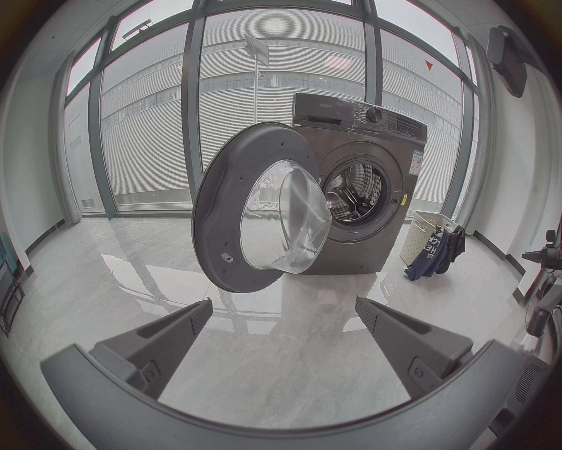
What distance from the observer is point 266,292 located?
718 millimetres

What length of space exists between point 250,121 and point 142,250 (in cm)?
132.8

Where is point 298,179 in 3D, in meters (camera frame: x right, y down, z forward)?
(0.043, -0.113, 0.368)

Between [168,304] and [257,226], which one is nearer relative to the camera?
[257,226]

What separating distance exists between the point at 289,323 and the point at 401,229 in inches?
58.11

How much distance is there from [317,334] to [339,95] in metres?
1.587

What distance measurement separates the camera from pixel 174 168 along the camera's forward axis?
4.008 ft

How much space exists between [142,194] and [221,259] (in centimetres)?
184.0

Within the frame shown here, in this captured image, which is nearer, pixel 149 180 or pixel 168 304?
pixel 168 304

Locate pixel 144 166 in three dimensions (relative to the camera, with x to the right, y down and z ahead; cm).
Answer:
(-141.6, -60.3, 119.0)

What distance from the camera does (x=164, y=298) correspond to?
0.616 m

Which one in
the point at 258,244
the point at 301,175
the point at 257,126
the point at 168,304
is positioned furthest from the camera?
the point at 168,304

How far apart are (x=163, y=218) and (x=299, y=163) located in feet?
5.301

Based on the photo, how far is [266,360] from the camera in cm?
43.8

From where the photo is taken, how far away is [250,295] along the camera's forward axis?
699 millimetres

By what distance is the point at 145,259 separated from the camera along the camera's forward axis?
83.3 centimetres

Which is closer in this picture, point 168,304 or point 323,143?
point 323,143

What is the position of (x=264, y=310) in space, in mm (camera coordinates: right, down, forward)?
(-75, 387, 631)

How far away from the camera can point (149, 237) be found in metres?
1.067

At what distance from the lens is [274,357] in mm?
450

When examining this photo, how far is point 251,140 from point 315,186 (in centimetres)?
21.6

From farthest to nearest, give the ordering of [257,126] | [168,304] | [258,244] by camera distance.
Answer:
[168,304] → [258,244] → [257,126]

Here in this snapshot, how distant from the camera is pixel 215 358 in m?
0.425
